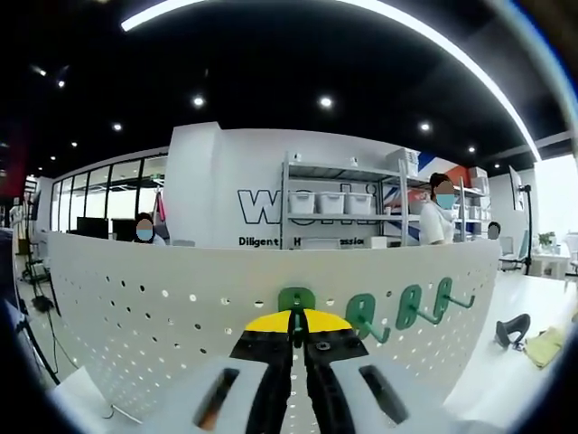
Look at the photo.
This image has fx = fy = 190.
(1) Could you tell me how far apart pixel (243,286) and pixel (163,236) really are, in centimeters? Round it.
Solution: Approximately 248 centimeters
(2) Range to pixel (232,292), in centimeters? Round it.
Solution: Approximately 12 centimeters
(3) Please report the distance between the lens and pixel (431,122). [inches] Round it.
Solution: Approximately 91 inches
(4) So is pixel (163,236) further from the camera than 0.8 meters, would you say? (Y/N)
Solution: Y
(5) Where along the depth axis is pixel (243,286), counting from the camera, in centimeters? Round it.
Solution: Approximately 12 centimeters
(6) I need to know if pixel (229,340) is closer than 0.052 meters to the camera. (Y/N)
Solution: N
